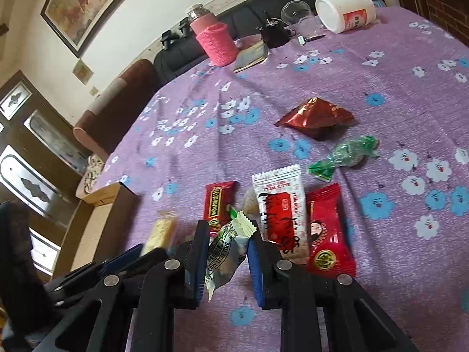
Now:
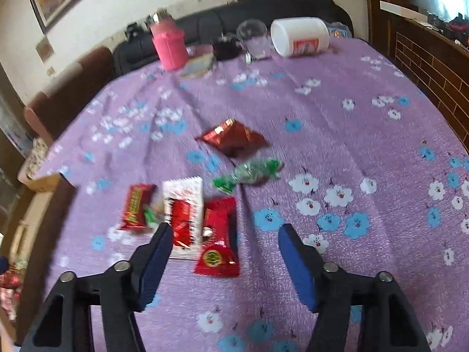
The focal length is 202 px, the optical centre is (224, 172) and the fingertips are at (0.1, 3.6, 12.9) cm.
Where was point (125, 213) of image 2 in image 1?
[205, 218]
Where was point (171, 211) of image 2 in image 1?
[266, 209]
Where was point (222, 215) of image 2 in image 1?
[330, 206]
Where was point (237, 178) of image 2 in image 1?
[336, 161]
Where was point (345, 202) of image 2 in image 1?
[446, 175]
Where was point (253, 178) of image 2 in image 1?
[354, 159]
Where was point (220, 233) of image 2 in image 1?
[331, 228]
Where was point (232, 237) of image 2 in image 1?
[344, 231]
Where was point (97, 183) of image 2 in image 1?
[164, 188]
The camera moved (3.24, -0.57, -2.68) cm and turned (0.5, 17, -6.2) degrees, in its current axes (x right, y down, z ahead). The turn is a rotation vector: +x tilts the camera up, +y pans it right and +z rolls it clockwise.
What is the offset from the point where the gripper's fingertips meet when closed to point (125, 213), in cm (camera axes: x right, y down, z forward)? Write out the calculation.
Match in image 1: (205, 218)
Lens distortion: too large to triangulate
Depth by eye ≈ 19.2 cm
Right of the camera ≈ -10.5 cm
Down from the camera ≈ 4.3 cm
From the fingertips = (right, down, depth) − fingertips = (-10.5, 4.3, 19.2) − (0.1, 3.6, 12.9) = (-10.6, 0.7, 6.3) cm
Between the fingers? no
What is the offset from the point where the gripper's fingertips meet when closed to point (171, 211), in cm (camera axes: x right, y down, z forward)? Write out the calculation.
Match in image 1: (266, 209)
Lens distortion: too large to triangulate
Depth by eye ≈ 17.3 cm
Right of the camera ≈ -4.8 cm
Down from the camera ≈ 3.4 cm
From the fingertips = (right, down, depth) − fingertips = (-4.8, 3.4, 17.3) − (0.1, 3.6, 12.9) = (-4.9, -0.2, 4.4) cm
Between the fingers? no
